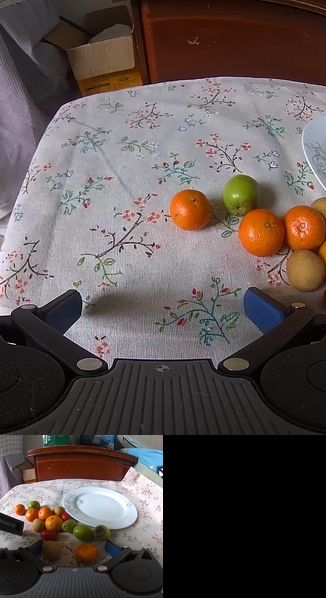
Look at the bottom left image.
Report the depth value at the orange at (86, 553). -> about 11.7 cm
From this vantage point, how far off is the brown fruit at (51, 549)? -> about 12.0 cm
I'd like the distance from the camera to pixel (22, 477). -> about 47.6 cm
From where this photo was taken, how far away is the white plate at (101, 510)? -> about 23.6 cm
